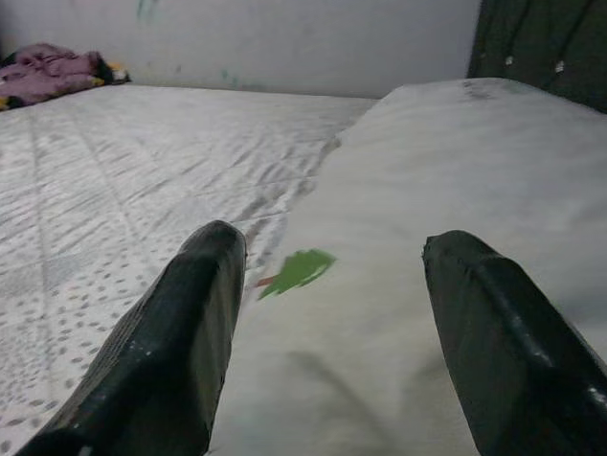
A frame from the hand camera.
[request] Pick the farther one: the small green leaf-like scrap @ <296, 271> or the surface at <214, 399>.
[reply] small green leaf-like scrap @ <296, 271>
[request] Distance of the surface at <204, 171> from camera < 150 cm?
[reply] Yes.
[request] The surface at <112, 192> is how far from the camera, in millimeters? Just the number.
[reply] 593
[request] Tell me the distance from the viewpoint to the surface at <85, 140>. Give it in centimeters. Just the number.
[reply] 82.8
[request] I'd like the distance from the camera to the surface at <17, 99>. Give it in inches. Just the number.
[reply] 45.5
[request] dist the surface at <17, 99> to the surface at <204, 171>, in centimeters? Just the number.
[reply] 87.2
